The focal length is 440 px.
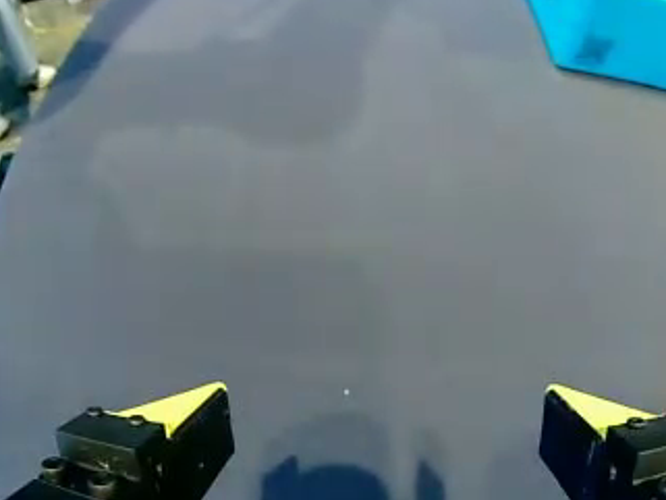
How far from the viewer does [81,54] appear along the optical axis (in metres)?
0.476

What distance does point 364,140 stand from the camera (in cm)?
39.8

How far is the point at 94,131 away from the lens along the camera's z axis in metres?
0.416

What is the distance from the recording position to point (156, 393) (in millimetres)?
306

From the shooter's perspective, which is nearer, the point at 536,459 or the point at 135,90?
the point at 536,459

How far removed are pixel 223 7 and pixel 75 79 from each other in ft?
0.702

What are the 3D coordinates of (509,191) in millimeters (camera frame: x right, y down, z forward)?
(159, -53, 372)

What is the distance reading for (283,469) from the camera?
282mm

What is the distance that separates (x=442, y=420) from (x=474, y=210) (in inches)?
7.07

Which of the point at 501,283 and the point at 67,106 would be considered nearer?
the point at 501,283

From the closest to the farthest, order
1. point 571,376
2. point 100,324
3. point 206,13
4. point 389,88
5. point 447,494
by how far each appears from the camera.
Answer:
point 447,494 → point 571,376 → point 100,324 → point 389,88 → point 206,13

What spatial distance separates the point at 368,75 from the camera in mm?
435

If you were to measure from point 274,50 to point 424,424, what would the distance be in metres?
0.408

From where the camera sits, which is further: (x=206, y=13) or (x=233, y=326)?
(x=206, y=13)

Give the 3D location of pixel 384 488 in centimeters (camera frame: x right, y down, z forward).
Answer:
(3.2, 16.9, 27.4)

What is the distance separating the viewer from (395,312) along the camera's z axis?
0.329 m

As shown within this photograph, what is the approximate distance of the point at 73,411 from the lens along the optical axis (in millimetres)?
298

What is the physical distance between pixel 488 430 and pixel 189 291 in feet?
0.833

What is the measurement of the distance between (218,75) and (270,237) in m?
0.211

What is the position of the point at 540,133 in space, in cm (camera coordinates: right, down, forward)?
(21.1, -12.0, 40.1)

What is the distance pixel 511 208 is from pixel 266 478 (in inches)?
11.84

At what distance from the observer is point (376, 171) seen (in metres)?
0.383

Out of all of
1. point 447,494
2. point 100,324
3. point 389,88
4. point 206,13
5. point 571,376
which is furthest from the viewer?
point 206,13
